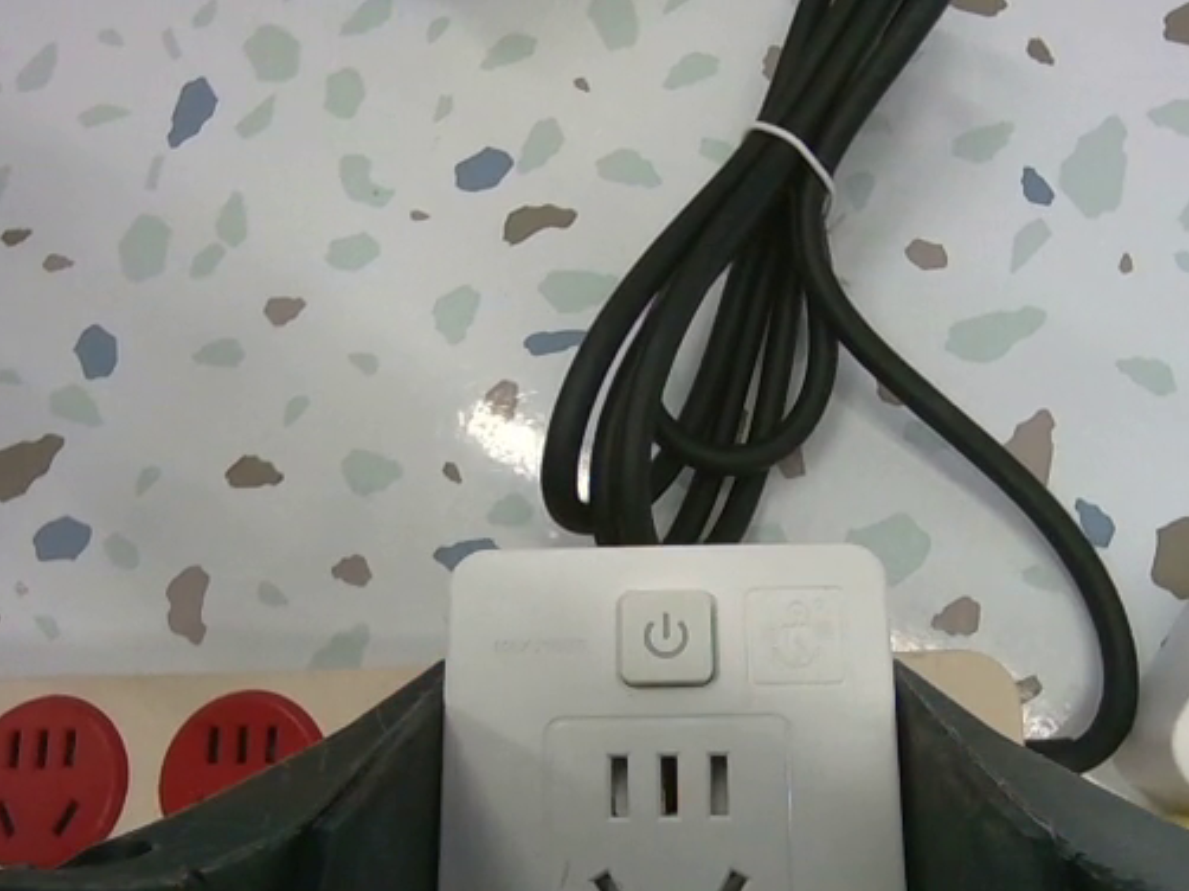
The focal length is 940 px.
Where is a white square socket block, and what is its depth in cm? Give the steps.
Pixel: (676, 842)
Edges: (442, 784), (899, 775)
Apparent span = √((899 − 442)² + (784 − 775)²) = 457 px
True span ≈ 5.7 cm
Depth = focal length × true span / apparent span = 940 × 5.7 / 457 = 11.7 cm
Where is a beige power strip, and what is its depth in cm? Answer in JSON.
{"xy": [29, 771], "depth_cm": 19.3}
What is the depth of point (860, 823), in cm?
11.6
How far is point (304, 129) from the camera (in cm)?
25.2
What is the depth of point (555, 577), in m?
0.123
